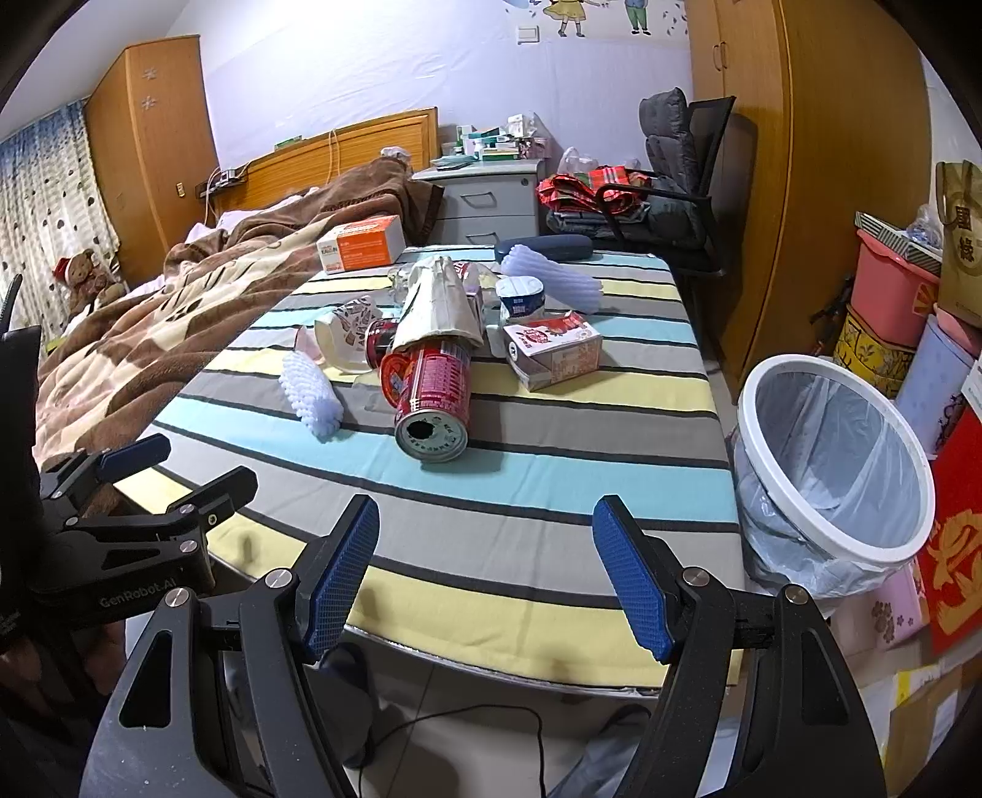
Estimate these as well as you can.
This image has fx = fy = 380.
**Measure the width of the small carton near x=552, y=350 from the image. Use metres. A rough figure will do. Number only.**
0.08

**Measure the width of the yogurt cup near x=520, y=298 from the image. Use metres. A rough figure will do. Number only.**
0.04

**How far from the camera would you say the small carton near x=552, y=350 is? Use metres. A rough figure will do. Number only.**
0.29

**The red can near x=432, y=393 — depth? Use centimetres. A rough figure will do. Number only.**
24

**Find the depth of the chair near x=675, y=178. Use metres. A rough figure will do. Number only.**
0.75

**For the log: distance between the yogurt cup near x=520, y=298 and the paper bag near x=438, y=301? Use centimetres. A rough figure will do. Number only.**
8

